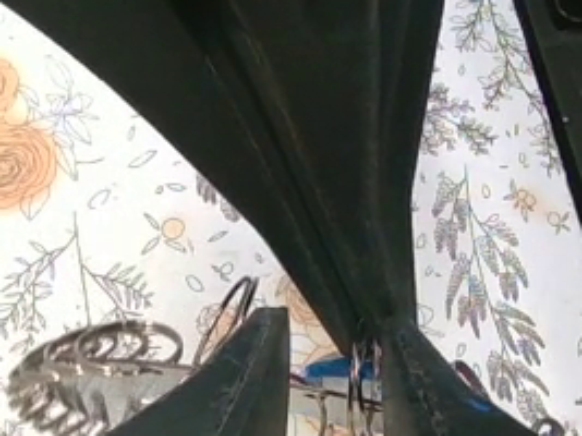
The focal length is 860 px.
Estimate depth: pixel (5, 118).
[A] 37.3 cm
[B] 23.2 cm
[A]
distance camera pixel (469, 238)
[A] 35.0 cm
[B] 105.3 cm
[C] 60.7 cm
[D] 20.2 cm
[A]
which of pixel (434, 306) and pixel (491, 413) does the camera see from farther away
[A] pixel (491, 413)
[B] pixel (434, 306)
[B]
Please determine whether pixel (312, 216) is closer to the camera than pixel (419, 234).
[A] Yes
[B] No
[A]
distance from camera to pixel (291, 190)?
[A] 26.7 cm
[B] 13.0 cm
[C] 54.6 cm
[B]
